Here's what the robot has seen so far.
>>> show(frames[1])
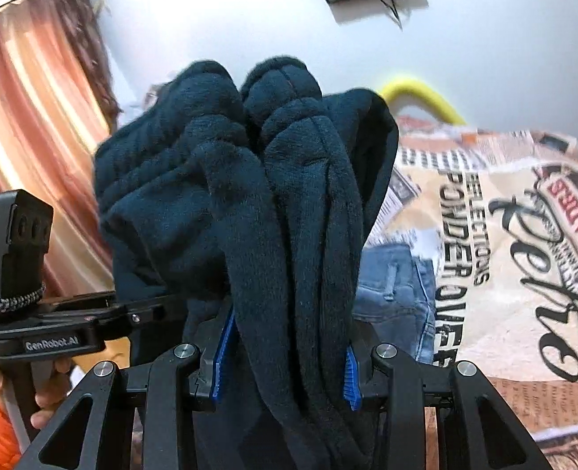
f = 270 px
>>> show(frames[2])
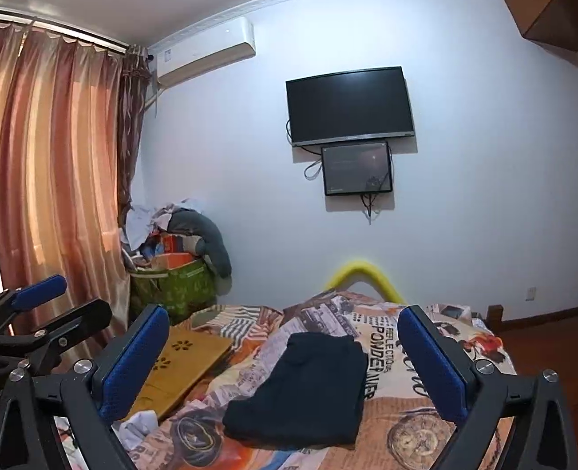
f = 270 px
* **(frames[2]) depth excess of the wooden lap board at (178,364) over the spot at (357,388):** 10.8 inches
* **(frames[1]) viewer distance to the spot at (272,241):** 3.1 inches
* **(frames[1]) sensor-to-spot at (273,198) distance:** 3.2 inches
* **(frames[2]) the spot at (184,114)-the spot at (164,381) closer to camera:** the spot at (164,381)
